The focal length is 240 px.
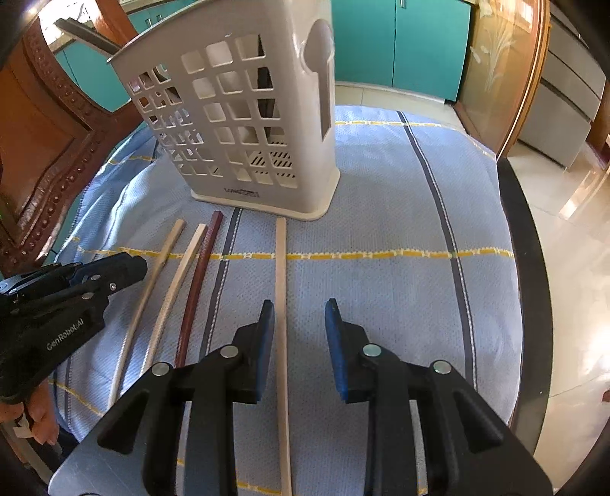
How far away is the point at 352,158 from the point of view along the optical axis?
0.202 m

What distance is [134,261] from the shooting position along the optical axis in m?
0.135

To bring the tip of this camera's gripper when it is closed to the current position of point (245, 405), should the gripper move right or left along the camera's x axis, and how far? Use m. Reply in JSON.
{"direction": "left", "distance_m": 0.034}

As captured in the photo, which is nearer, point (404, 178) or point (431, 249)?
point (431, 249)

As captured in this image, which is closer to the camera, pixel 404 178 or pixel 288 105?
pixel 288 105

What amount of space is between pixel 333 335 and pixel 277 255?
0.076 metres

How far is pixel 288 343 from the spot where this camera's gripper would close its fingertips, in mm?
22

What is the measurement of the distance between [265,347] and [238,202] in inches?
5.26

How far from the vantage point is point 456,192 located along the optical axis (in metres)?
0.165

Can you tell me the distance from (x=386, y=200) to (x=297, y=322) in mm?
113

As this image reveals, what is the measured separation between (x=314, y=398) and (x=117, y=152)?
0.343 meters

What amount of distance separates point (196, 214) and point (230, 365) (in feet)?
0.520

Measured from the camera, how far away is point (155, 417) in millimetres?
44

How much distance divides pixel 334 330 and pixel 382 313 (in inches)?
1.89

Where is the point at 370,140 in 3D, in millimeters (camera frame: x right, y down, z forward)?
(69, -107, 210)

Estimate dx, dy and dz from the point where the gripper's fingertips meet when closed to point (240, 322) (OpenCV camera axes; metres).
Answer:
(-0.040, 0.011, 0.011)

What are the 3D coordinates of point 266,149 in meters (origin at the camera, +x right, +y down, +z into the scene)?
(-0.020, -0.057, 0.127)

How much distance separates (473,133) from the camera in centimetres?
86.0

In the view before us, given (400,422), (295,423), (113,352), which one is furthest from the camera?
(113,352)

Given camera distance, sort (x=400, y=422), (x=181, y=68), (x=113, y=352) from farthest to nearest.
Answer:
(x=113, y=352) > (x=181, y=68) > (x=400, y=422)

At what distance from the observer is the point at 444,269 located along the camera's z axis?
0.136m

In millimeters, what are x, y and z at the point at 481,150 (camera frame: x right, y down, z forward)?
(220, -118, 205)

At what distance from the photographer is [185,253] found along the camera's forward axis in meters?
0.169

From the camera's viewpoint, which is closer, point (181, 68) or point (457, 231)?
point (181, 68)

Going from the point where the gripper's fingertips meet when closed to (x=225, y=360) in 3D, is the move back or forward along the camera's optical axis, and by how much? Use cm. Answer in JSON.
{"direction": "back", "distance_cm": 5.6}

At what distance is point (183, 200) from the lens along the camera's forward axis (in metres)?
0.205

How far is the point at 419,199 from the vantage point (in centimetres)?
16.8
